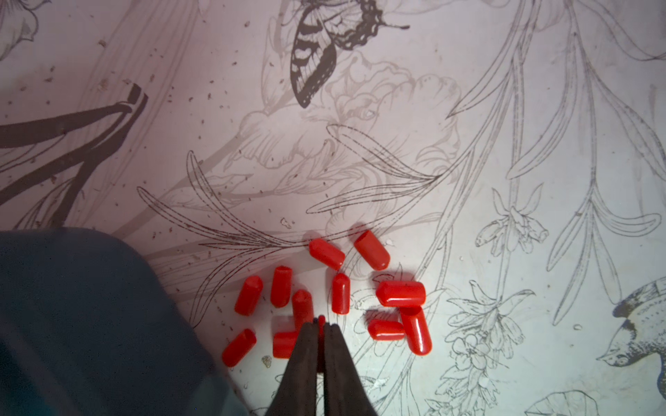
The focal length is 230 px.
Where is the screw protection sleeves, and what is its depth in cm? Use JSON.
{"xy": [340, 293], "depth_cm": 11.4}
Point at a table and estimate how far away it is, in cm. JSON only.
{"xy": [468, 107], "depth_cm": 11.8}
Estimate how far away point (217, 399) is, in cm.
11.3
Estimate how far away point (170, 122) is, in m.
0.11
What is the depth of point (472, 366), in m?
0.13
